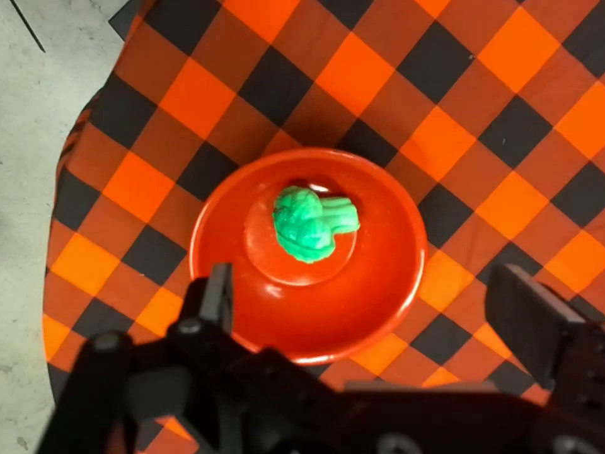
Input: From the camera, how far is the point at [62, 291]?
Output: Roughly 377 mm from the viewpoint.
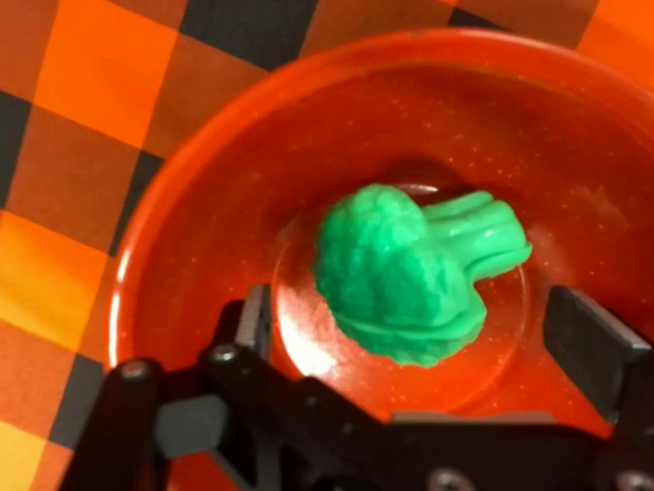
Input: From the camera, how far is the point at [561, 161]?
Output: Roughly 137 mm from the viewpoint.
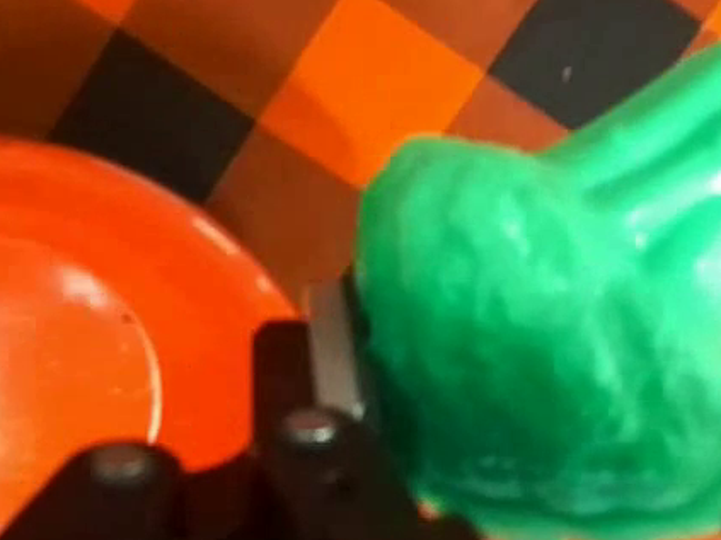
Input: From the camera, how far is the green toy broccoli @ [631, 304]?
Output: Roughly 143 mm from the viewpoint.
